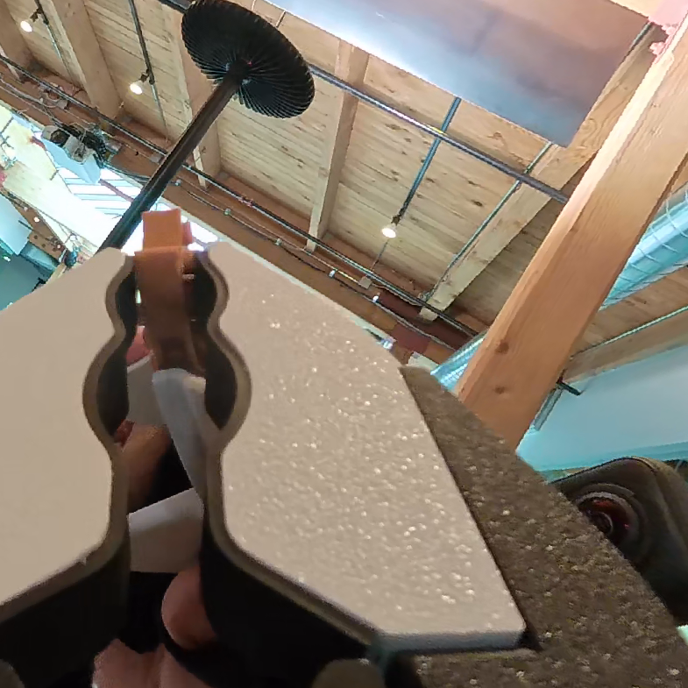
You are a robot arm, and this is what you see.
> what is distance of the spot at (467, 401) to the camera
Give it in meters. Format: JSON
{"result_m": 1.92}
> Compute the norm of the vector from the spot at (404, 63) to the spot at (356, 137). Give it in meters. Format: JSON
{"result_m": 2.64}
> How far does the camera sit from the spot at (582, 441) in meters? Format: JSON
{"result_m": 5.13}
